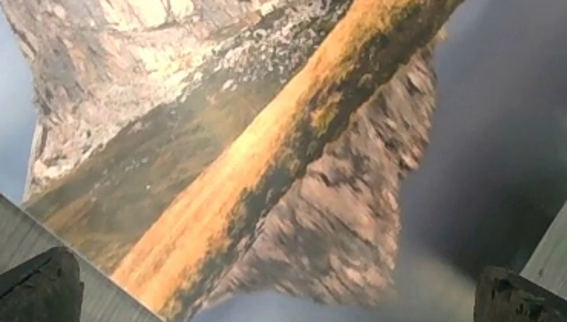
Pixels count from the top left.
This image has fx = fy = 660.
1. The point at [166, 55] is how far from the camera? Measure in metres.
roughly 0.22 meters
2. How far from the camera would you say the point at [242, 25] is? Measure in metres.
roughly 0.23 meters
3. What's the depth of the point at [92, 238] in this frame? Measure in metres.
roughly 0.21 meters
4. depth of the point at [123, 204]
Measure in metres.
roughly 0.22 meters
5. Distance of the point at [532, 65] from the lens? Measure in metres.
roughly 0.32 meters
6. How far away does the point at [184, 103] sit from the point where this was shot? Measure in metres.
roughly 0.23 meters
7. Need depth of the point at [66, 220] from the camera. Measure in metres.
roughly 0.21 meters
